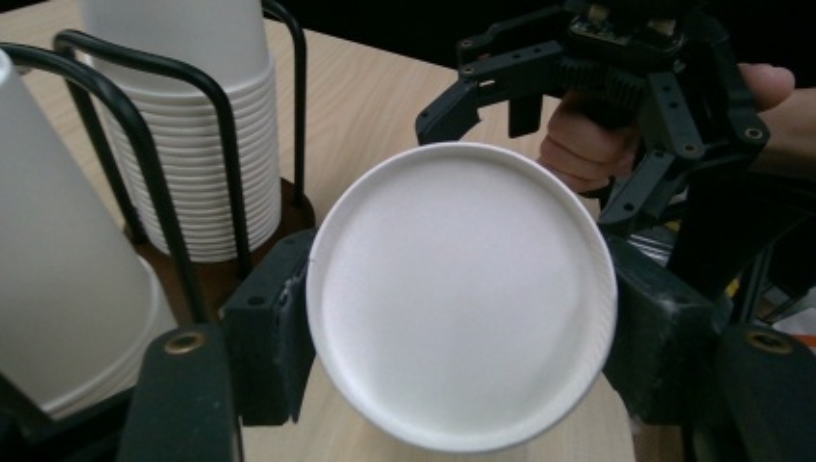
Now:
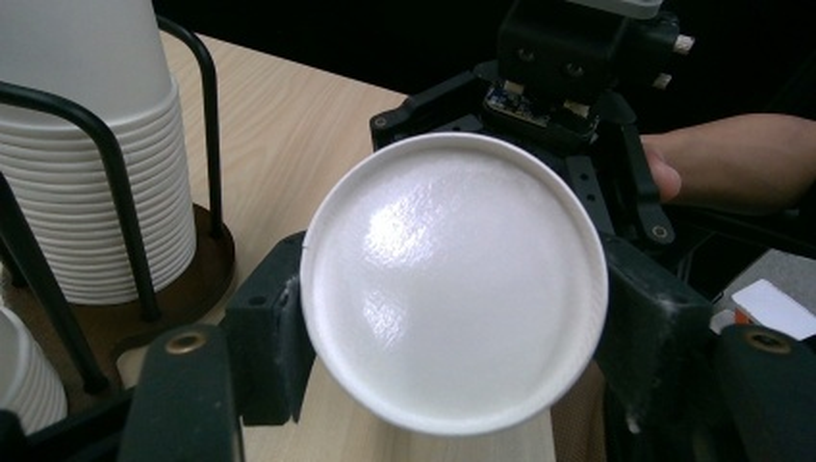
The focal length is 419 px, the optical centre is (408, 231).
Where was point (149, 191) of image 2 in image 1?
[249, 156]
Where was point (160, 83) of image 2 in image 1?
[262, 55]
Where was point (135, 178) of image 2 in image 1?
[241, 142]
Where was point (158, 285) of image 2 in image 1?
[252, 246]
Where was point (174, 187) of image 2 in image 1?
[267, 155]
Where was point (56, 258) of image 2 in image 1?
hidden
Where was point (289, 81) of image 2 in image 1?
[357, 62]
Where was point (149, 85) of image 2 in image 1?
[253, 56]
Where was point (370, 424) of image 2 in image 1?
hidden
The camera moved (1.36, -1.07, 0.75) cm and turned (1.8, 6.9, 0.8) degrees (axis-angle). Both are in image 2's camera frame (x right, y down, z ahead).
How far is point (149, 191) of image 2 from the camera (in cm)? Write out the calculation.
Match in image 1: (249, 156)
Lens distortion: small
With the camera's turn undone = (249, 156) rotated by (-1.8, -6.9, -0.8) degrees = (188, 168)
Disparity in x = 188 - 149 = 39 px
Pixels from centre = 188 - 408 = -220 px
Depth = (focal length × move right - pixels from centre × move ahead) / disparity = (419 × 1.36 - (-220) × 0.75) / 39 = (569.84 - (-165)) / 39 = 734.84 / 39 = 18.8 cm
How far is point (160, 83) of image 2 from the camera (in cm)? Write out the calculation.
Match in image 1: (262, 55)
Lens distortion: small
With the camera's turn undone = (262, 55) rotated by (-1.8, -6.9, -0.8) degrees = (202, 64)
Disparity in x = 202 - 160 = 42 px
Pixels from centre = 202 - 408 = -206 px
Depth = (focal length × move right - pixels from centre × move ahead) / disparity = (419 × 1.36 - (-206) × 0.75) / 42 = (569.84 - (-154.5)) / 42 = 724.34 / 42 = 17.2 cm
